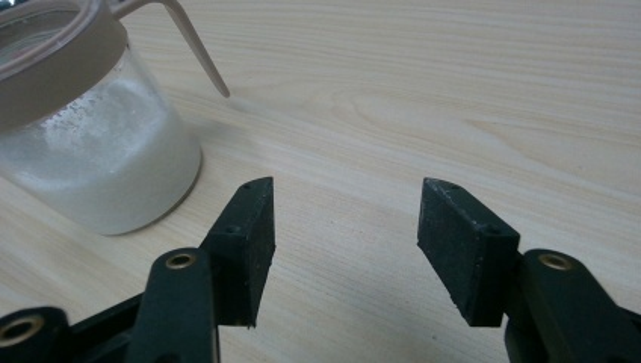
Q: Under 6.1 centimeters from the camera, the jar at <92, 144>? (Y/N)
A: N
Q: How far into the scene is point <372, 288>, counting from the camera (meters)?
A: 0.138 meters
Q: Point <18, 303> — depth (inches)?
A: 6.3 inches
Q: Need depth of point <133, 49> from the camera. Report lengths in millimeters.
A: 148 millimeters
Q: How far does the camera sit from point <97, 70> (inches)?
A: 4.8 inches
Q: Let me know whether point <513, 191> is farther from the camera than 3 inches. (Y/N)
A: Y
